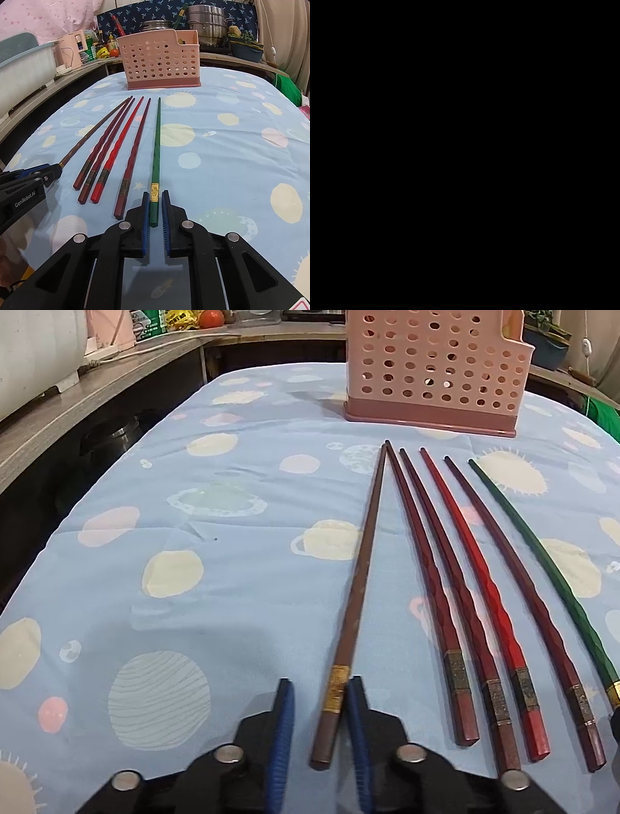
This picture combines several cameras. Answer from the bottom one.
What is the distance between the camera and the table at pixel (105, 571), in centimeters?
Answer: 17.9 centimeters.
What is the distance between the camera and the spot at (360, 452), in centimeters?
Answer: 26.3 centimeters.
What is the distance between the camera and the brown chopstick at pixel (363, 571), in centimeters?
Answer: 17.1 centimeters.
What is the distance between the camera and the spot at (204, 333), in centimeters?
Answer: 59.0 centimeters.
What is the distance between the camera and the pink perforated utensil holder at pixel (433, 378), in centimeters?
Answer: 27.5 centimeters.
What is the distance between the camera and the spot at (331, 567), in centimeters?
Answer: 17.5 centimeters.
